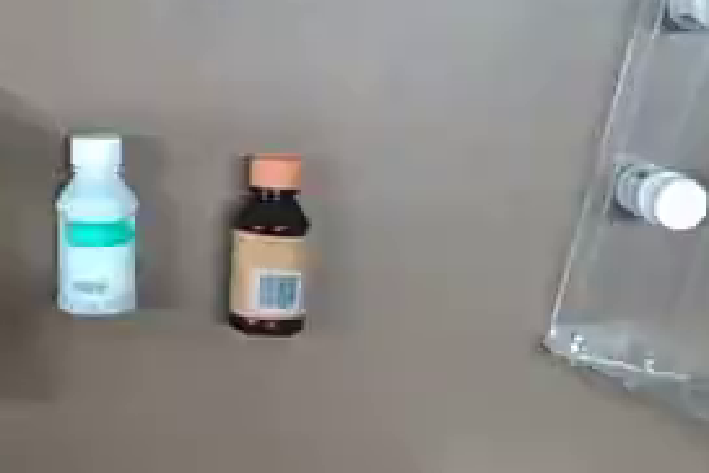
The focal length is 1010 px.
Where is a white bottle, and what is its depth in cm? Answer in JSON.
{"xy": [97, 206], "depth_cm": 55.3}
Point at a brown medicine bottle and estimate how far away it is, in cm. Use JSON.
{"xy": [268, 224], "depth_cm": 55.7}
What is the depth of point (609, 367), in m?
0.596
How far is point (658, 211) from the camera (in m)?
0.537
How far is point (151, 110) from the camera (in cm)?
58.1
